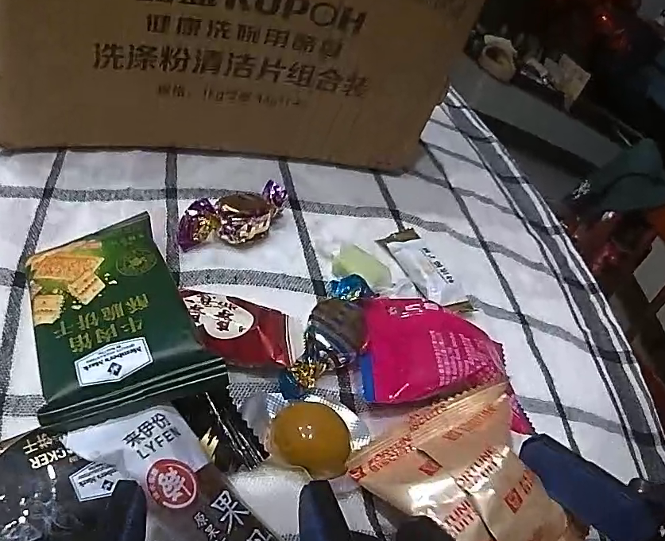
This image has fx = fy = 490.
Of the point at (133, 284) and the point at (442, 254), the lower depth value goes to the point at (133, 284).
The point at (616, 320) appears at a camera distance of 0.294 metres.
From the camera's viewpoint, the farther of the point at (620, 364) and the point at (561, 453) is the point at (620, 364).
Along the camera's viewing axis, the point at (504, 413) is 0.156 metres out.
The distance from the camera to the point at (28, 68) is 0.176 metres.
